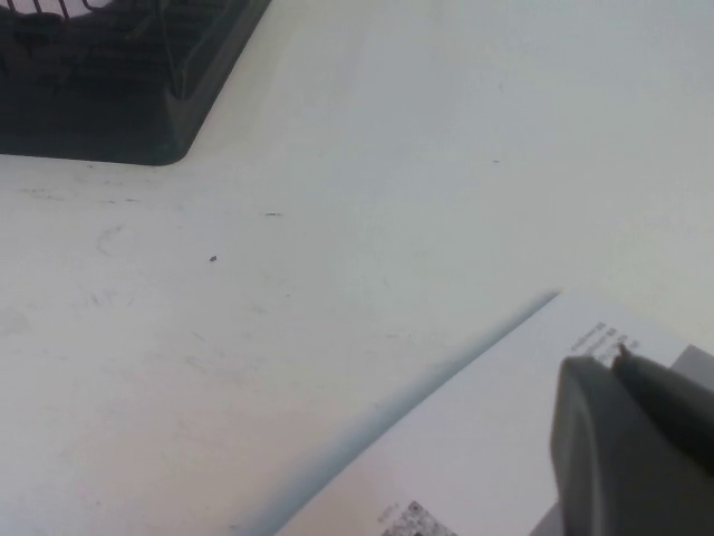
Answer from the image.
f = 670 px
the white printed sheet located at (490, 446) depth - 25 cm.
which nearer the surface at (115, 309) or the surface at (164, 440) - The surface at (164, 440).
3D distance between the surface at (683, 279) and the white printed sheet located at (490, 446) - 15 cm.
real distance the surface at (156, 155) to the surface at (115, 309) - 12 cm.
